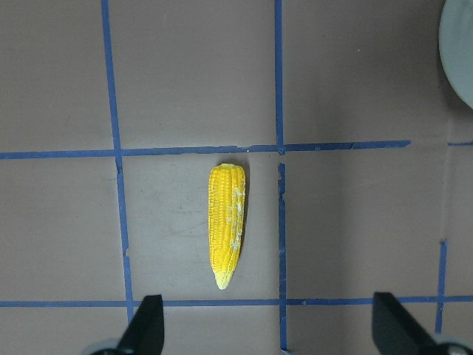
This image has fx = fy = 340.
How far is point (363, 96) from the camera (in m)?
0.47
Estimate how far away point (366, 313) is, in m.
0.53
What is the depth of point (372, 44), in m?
0.46
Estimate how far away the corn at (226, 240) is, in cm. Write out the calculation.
Real span ≈ 18.3 cm
Edges: (226, 163), (226, 287)
Apparent span = 287 - 163 = 124 px
Distance = focal length * real span / apparent span = 340 * 18.3 / 124 = 50.2 cm
